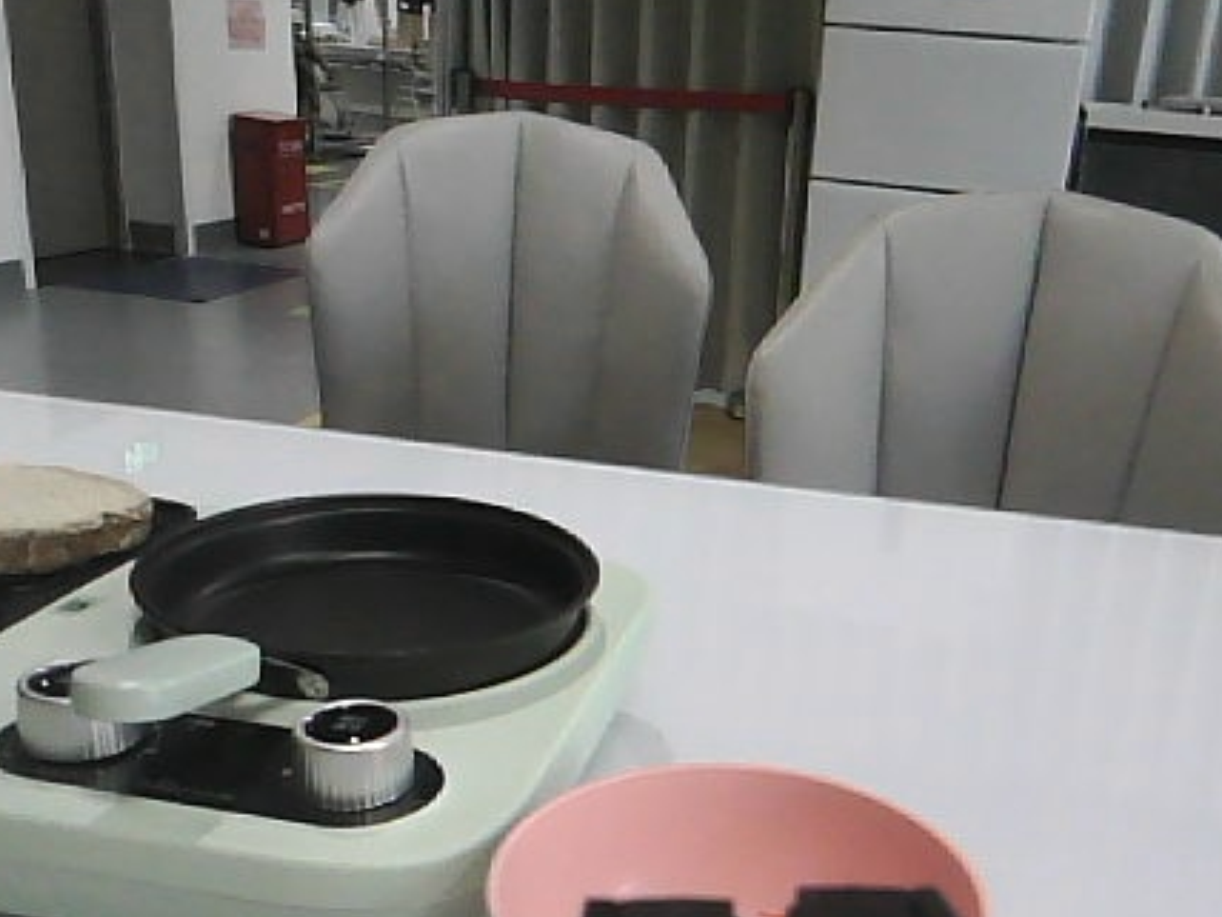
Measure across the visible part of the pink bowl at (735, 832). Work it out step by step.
Real span ~ 13.0 cm
Opposite edges: (486, 881), (968, 869)
Apparent span = sqrt((968 - 486)**2 + (881 - 869)**2) = 482 px
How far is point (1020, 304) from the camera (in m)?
1.319
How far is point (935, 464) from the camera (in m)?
1.333
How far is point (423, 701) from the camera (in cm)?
44.8
